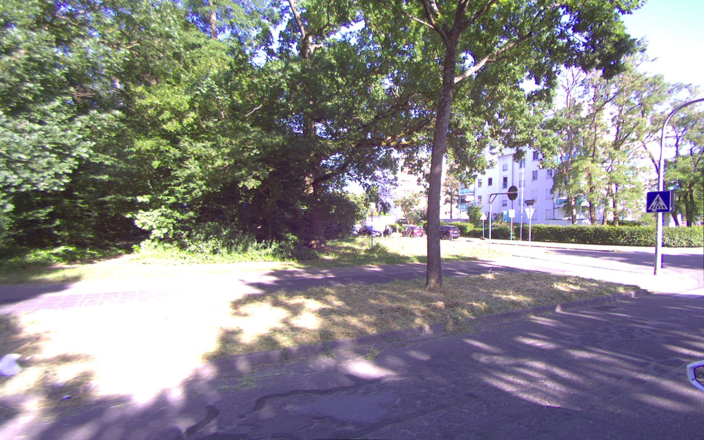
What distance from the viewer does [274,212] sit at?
1478 centimetres

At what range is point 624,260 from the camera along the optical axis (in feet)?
53.9

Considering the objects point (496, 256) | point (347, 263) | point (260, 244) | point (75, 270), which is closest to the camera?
point (75, 270)

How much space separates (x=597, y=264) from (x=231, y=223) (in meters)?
15.0

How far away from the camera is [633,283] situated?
967 cm

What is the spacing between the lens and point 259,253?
13.3 m

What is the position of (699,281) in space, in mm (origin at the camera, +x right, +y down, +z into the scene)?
(10173, 1672, 10655)

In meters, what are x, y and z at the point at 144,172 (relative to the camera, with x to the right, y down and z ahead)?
(-8.25, -1.88, 14.17)

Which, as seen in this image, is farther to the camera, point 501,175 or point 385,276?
point 501,175

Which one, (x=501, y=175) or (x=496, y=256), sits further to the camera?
(x=501, y=175)

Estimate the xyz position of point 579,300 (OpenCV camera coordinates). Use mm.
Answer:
(5002, 1657, 8013)

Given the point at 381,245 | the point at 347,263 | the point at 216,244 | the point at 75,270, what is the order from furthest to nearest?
the point at 381,245 → the point at 216,244 → the point at 347,263 → the point at 75,270

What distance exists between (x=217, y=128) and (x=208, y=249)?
230 inches

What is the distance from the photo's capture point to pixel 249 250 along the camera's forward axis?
43.6 ft

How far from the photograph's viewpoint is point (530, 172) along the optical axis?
53.0 metres

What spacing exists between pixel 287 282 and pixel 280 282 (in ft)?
0.57

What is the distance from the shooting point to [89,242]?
1724 centimetres

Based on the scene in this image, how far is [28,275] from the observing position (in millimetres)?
8409

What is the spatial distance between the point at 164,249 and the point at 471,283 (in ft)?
35.2

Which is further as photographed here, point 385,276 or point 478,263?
point 478,263

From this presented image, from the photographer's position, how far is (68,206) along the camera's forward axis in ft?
53.4

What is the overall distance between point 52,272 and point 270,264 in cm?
527

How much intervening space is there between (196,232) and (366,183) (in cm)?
753
